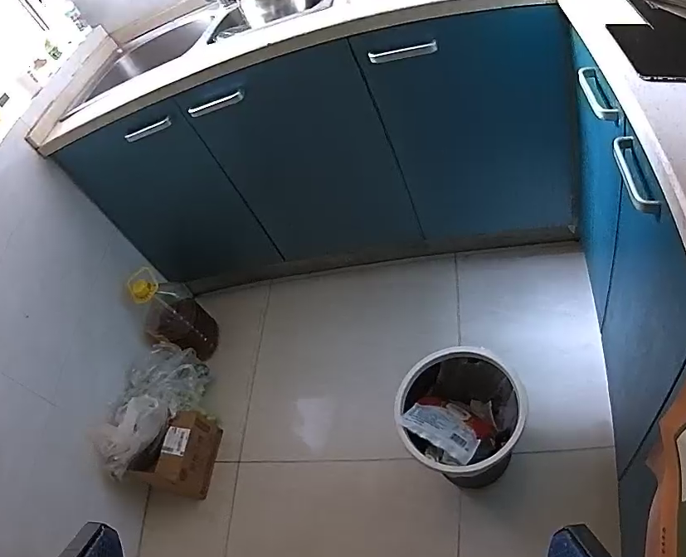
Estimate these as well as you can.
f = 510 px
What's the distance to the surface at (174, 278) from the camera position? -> Around 1.615 meters.
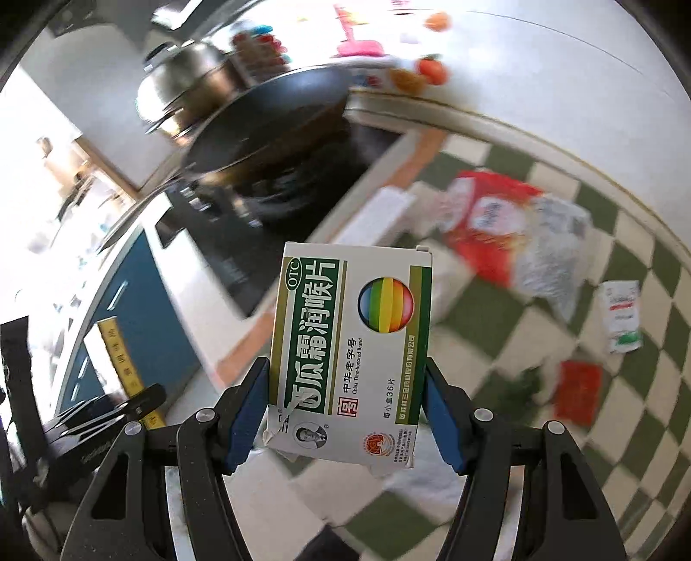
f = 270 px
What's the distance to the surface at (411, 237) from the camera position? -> Around 0.316 meters.
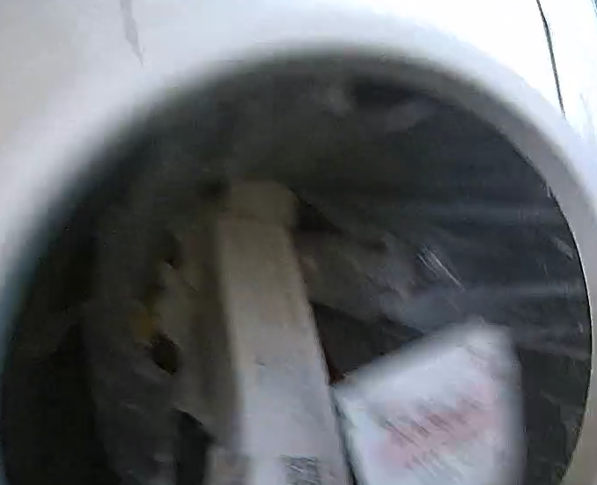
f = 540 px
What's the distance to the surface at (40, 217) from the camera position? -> Around 0.117 meters.
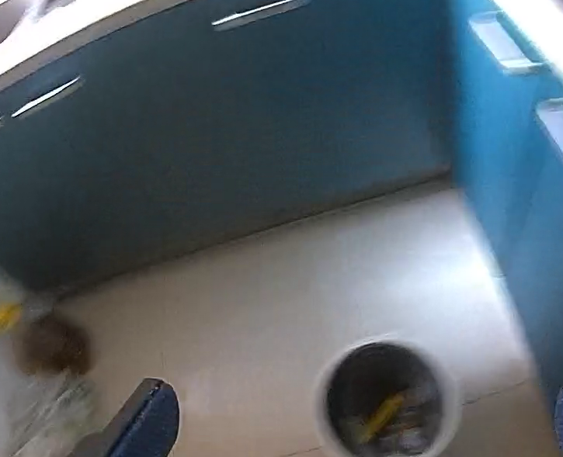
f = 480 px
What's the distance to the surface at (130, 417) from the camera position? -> Around 0.094 meters.
